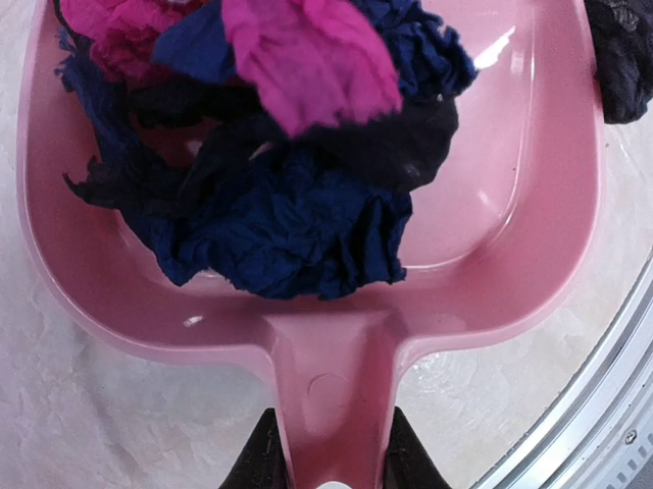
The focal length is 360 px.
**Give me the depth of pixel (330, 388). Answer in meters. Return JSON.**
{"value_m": 0.070}

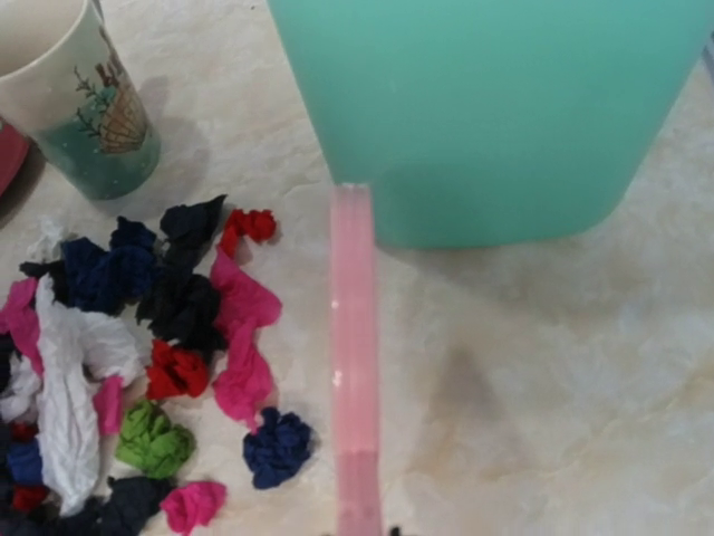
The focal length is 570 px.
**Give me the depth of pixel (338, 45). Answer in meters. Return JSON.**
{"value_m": 0.203}

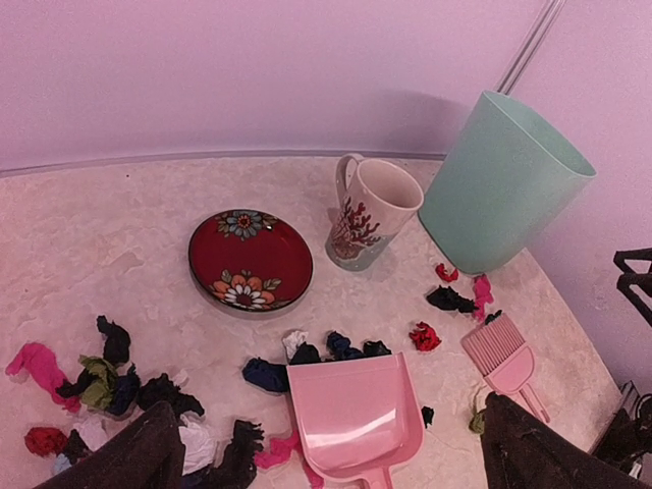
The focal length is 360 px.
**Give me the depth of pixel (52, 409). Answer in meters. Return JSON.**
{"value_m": 0.254}

